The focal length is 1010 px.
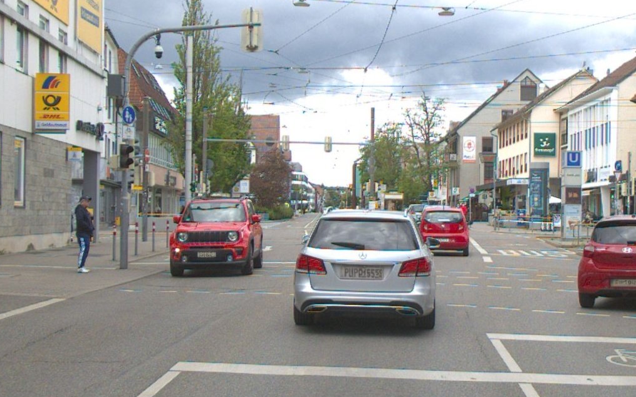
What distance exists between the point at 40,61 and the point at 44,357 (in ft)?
75.4

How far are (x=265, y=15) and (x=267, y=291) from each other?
8.73 metres

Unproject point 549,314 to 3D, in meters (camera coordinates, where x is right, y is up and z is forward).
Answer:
(3.47, -1.66, 14.96)

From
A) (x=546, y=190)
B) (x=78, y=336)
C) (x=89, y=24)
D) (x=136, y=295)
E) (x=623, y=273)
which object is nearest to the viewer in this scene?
(x=78, y=336)

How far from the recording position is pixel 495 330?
505 inches

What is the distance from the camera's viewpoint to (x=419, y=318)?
39.0 ft

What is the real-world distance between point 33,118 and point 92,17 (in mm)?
8387

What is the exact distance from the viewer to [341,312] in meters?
11.9

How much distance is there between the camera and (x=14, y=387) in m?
8.59

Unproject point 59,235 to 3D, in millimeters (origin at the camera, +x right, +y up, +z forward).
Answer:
(-8633, -1176, 34362)

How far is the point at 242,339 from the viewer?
11670mm

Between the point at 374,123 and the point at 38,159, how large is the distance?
39.4 metres

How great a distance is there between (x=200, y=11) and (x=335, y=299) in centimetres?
6642

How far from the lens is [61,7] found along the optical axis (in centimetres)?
3411

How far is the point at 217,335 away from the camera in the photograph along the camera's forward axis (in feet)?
39.7

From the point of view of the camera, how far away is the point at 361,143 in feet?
226

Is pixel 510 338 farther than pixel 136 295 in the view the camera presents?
No

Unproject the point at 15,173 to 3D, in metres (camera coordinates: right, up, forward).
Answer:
(-8.55, 0.68, 29.22)

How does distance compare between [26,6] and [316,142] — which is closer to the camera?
[26,6]

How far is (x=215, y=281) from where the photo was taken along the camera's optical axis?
2091 centimetres

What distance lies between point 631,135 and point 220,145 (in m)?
30.6

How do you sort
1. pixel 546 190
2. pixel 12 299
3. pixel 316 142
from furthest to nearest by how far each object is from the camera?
pixel 546 190
pixel 316 142
pixel 12 299
